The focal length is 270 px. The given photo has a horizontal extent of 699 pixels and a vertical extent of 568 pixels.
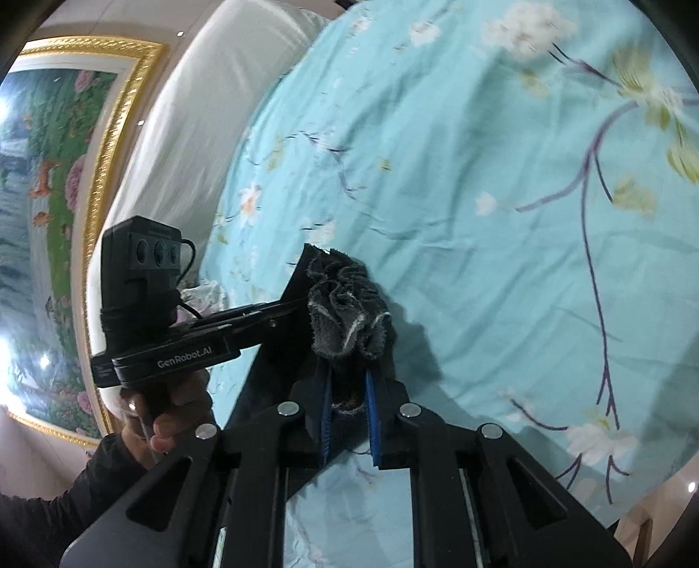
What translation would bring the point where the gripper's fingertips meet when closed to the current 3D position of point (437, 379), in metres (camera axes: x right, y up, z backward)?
(0.041, -0.007, 0.012)

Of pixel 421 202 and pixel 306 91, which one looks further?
pixel 306 91

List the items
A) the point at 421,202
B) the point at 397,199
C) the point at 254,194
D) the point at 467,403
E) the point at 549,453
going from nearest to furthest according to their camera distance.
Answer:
1. the point at 549,453
2. the point at 467,403
3. the point at 421,202
4. the point at 397,199
5. the point at 254,194

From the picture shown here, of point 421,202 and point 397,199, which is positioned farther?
point 397,199

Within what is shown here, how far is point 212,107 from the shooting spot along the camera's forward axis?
1.497 feet

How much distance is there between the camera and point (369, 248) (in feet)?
0.633

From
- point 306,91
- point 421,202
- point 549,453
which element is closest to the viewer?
point 549,453

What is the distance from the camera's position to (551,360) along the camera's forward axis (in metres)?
0.079

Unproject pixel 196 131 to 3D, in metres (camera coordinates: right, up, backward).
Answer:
(-0.346, 0.359, -0.469)

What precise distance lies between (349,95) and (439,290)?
10.91 inches

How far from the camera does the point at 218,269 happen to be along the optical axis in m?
0.563

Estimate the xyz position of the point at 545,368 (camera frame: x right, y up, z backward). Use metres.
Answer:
(0.076, -0.031, -0.080)

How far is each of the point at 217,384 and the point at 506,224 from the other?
1.997 ft

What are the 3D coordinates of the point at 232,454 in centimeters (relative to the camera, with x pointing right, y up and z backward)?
(-3.3, -4.8, -6.1)

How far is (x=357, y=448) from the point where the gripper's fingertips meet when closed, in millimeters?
79

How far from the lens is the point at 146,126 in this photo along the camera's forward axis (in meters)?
0.433

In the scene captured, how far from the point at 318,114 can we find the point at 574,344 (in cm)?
39.7

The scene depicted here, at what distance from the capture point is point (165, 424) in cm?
14.2

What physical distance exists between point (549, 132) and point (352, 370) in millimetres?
150

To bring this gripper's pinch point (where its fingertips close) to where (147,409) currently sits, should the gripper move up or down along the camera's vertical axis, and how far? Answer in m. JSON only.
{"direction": "down", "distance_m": 0.054}

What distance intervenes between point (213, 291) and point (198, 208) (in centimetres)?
20.1

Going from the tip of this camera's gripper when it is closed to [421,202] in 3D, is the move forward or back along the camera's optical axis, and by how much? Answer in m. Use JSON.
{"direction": "forward", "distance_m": 0.026}

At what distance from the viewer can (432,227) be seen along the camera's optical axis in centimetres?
14.5

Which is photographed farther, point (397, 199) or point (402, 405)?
point (397, 199)

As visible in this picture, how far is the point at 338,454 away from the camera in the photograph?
0.563 ft

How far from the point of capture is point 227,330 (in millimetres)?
151

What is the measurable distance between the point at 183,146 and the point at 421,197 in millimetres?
596
